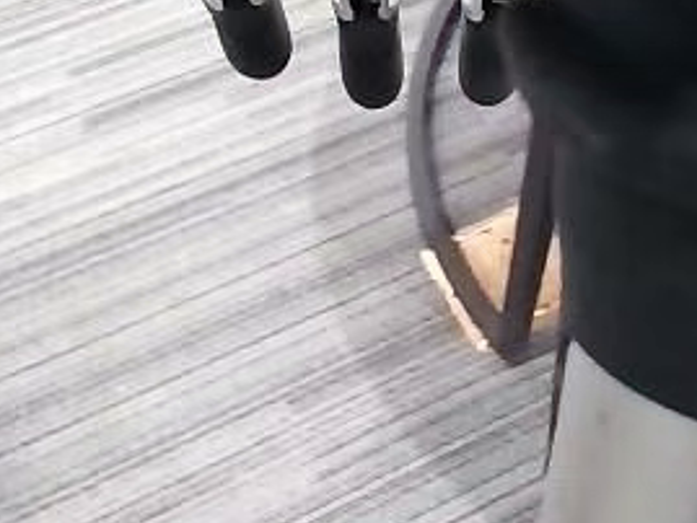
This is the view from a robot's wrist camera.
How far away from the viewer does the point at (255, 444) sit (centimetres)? Roughly 67.9 cm.
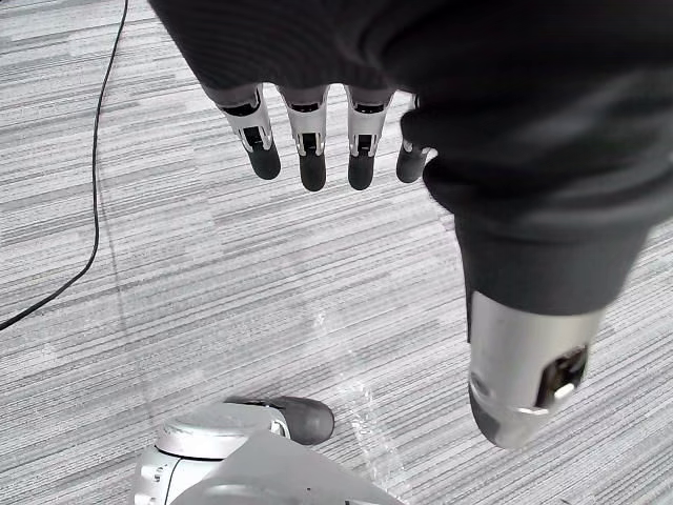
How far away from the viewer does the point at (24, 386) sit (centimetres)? Roughly 49.3 cm.
